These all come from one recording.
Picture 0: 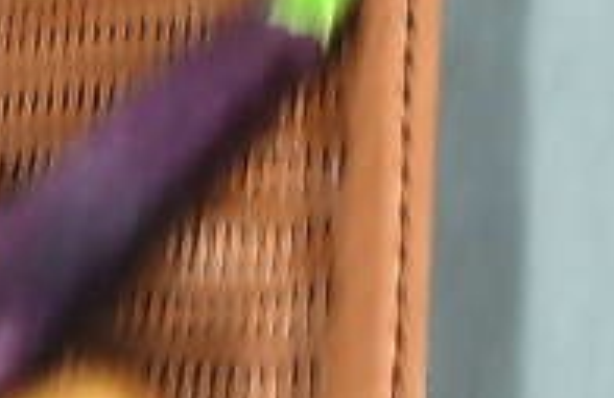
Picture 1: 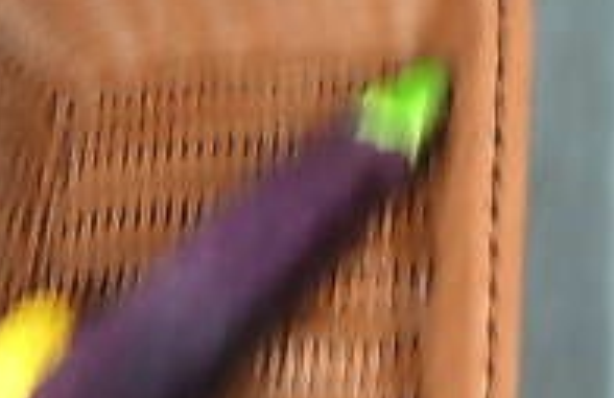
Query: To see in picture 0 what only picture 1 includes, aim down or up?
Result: up
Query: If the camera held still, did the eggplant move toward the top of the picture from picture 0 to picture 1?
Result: no
